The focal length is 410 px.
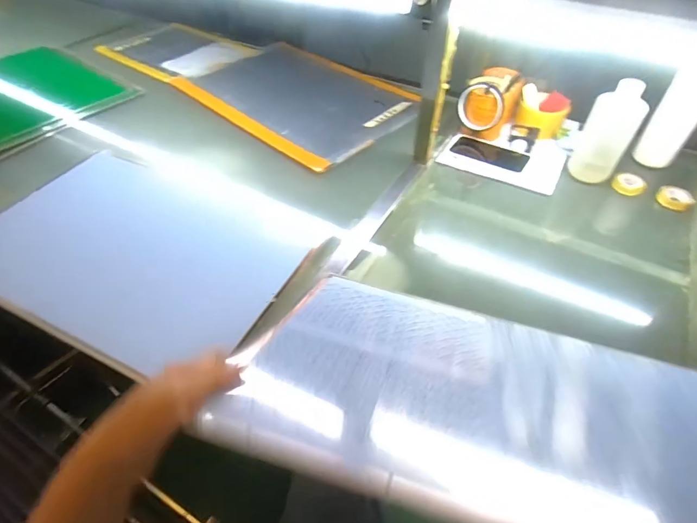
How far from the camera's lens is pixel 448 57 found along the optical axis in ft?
2.077

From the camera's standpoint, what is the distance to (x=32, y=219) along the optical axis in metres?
0.710

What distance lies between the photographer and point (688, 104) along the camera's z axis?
2.277ft

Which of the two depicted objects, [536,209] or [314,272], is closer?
[314,272]

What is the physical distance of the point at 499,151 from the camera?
81.4 cm

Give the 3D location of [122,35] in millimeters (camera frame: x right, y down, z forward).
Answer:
(-674, -674, 1218)

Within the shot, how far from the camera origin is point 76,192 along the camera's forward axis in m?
0.762

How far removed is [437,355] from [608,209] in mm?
699

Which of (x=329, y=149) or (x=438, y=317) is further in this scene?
(x=329, y=149)

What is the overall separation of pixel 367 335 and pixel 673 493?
1.203ft

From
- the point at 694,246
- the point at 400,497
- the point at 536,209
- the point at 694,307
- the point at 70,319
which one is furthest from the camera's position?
the point at 536,209

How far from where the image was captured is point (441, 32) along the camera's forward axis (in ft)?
1.992

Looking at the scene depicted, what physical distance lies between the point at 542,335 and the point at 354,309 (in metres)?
0.240

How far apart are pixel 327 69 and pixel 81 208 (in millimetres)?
665

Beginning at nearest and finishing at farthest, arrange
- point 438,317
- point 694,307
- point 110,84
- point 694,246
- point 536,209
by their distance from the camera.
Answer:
point 438,317
point 694,307
point 694,246
point 536,209
point 110,84

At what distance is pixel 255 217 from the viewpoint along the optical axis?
0.892 meters

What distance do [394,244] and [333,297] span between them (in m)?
0.182

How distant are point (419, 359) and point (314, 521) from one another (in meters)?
0.312

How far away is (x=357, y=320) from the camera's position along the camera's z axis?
47.0cm

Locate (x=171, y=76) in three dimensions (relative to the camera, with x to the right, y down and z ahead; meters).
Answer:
(-0.441, -0.460, 1.017)

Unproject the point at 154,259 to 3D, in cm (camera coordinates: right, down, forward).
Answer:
(-39.6, -0.5, 83.6)

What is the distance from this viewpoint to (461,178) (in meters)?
0.822

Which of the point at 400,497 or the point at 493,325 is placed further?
the point at 493,325
